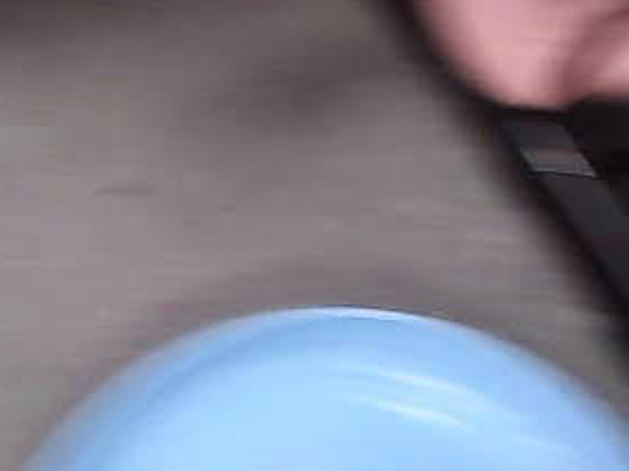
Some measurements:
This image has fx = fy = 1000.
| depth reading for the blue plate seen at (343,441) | 308 mm. |
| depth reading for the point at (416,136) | 362 mm. |
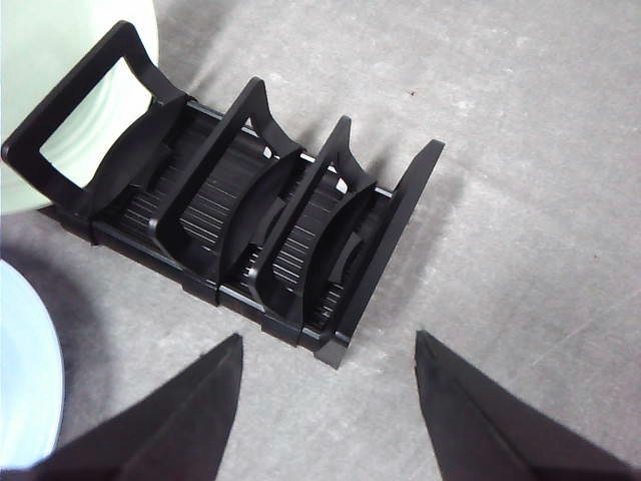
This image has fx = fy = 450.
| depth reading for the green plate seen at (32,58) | 315 mm. |
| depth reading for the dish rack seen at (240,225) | 264 mm. |
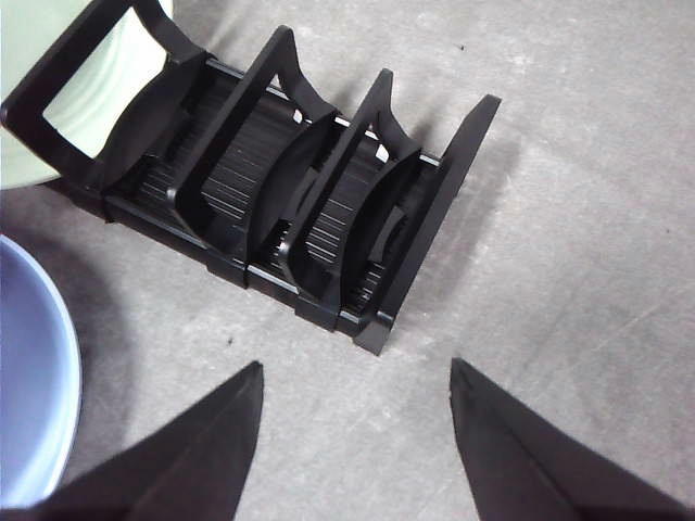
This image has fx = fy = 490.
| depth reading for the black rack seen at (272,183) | 256 mm. |
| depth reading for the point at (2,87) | 298 mm. |
